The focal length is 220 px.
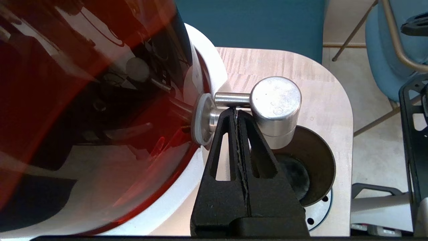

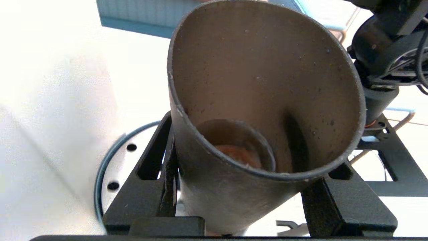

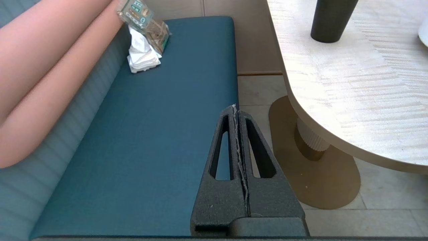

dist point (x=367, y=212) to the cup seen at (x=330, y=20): 91 cm
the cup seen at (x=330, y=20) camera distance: 43 cm
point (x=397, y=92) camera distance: 35 cm
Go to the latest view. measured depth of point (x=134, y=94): 86 cm
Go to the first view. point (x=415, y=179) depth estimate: 36 cm
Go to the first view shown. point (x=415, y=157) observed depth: 37 cm
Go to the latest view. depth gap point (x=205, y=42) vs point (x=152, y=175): 47 cm
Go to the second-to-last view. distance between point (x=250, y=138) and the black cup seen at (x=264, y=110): 2 cm
